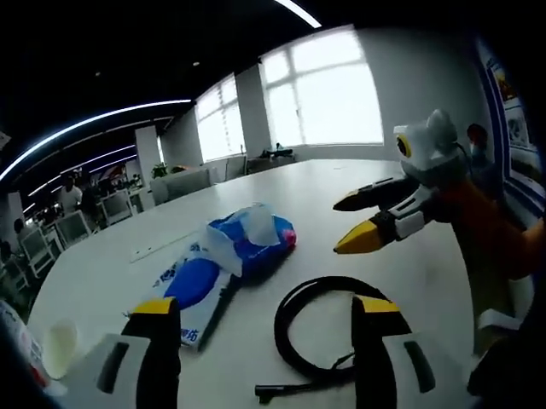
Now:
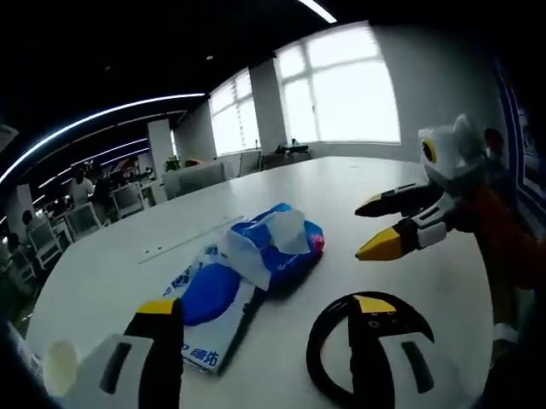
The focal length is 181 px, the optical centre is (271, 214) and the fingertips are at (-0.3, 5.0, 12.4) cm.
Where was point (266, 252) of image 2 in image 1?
[240, 245]
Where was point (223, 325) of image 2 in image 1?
[203, 308]
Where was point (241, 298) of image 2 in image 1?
[219, 285]
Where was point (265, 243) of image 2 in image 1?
[239, 236]
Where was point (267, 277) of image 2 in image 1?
[239, 264]
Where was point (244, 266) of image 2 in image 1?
[221, 257]
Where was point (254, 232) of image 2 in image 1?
[229, 226]
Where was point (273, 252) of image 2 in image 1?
[246, 244]
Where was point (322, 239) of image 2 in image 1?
[294, 234]
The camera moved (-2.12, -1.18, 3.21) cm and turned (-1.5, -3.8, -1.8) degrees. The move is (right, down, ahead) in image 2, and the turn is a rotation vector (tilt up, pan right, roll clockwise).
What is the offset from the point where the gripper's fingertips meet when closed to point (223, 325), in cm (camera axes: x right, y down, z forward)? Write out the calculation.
In image 1: (203, 308)
Lens distortion: too large to triangulate
Depth ≈ 15.7 cm
Right of the camera ≈ -4.9 cm
Down from the camera ≈ 11.6 cm
From the fingertips = (right, down, depth) - fingertips = (-4.9, 11.6, 15.7) - (-0.3, 5.0, 12.4) = (-4.6, 6.6, 3.3) cm
If I closed now, would that point be between the fingertips? no
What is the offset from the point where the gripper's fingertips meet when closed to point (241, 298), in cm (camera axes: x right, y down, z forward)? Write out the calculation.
In image 1: (219, 285)
Lens distortion: small
Corrected for the turn = (219, 285) rotated by (1.5, 3.8, 1.8) degrees = (230, 277)
Parallax in y = 277 - 298 = -21 px
Pixels from centre = 277 - 214 = 63 px
Depth = (focal length · move down - pixels from centre · move ahead) / parallax = (181 · (-1.18) - 63 · 3.21) / (-21) = (-213.58 - 202.23) / (-21) = -415.81 / (-21) = 19.8 cm
Right of the camera ≈ -3.5 cm
Down from the camera ≈ 10.1 cm
From the fingertips = (right, down, depth) - fingertips = (-3.5, 10.1, 19.8) - (-0.3, 5.0, 12.4) = (-3.2, 5.1, 7.4) cm
If I closed now, would that point be between the fingertips? no
